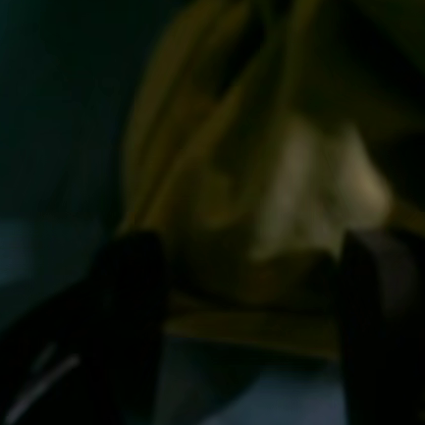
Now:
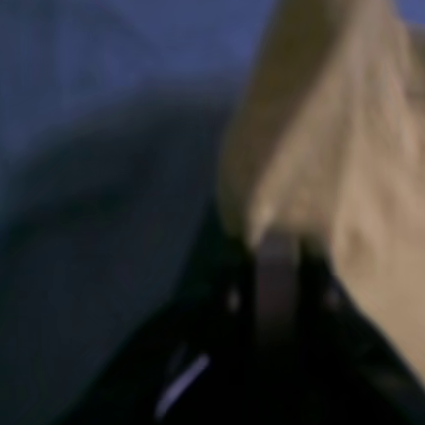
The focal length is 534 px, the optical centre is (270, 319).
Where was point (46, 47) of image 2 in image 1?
out of view
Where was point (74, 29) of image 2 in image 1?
out of view
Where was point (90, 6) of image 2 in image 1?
out of view
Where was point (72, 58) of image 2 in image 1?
out of view
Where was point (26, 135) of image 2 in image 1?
out of view
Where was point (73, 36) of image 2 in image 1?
out of view
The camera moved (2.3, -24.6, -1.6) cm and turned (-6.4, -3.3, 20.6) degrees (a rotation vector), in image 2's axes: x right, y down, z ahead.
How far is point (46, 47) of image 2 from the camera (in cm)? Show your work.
In image 1: out of view, so can't triangulate
Estimated depth ≈ 14.3 cm
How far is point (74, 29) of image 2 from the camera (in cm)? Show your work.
In image 1: out of view, so can't triangulate
Estimated depth ≈ 14.5 cm
